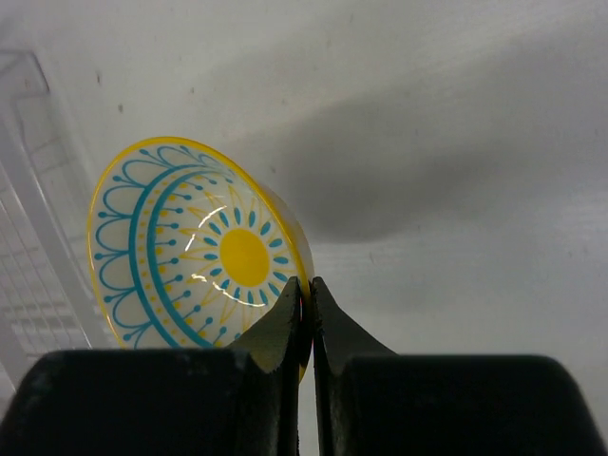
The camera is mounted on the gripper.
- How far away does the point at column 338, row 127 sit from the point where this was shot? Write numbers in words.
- twenty centimetres
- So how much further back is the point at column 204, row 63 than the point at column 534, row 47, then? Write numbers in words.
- seven centimetres
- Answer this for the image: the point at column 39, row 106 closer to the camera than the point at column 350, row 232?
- no
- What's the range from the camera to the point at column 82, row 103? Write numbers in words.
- twenty-eight centimetres
